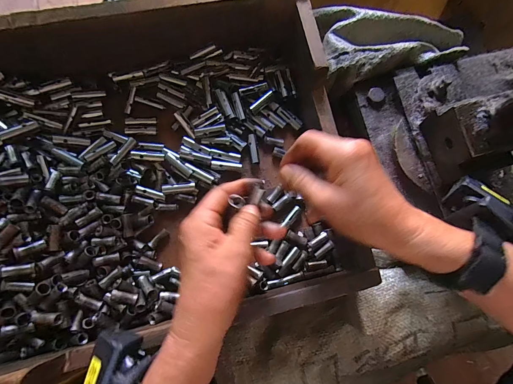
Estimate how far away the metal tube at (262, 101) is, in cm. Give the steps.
Edges: (250, 110), (274, 90)
Real size ≈ 3.9 cm
Size in the image = sqrt((274 - 250)^2 + (110 - 90)^2) = 31 px
Focal length ≈ 290 px
Depth = focal length * real size / size in the image = 290 * 3.9 / 31 = 36.5 cm
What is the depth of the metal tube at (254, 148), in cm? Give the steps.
Edges: (250, 133), (256, 163)
Real size ≈ 3.7 cm
Size in the image = sqrt((256 - 250)^2 + (163 - 133)^2) = 31 px
Depth = focal length * real size / size in the image = 290 * 3.7 / 31 = 34.6 cm
